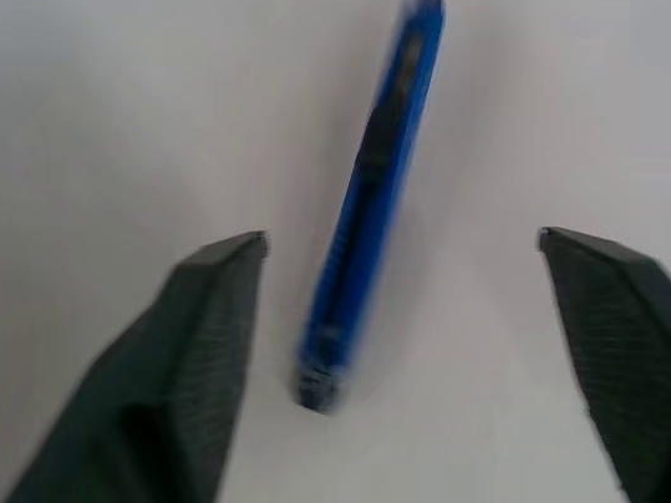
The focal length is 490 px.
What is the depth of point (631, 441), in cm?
6.8
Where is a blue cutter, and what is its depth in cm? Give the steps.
Position in the image: (389, 136)
Opposite edges: (353, 164), (403, 179)
Apparent span = √((403 - 353)² + (179 - 164)²) = 52 px
True span ≈ 1.4 cm
Depth = focal length × true span / apparent span = 490 × 1.4 / 52 = 13.2 cm
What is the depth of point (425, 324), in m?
0.125
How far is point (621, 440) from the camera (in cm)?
7.0
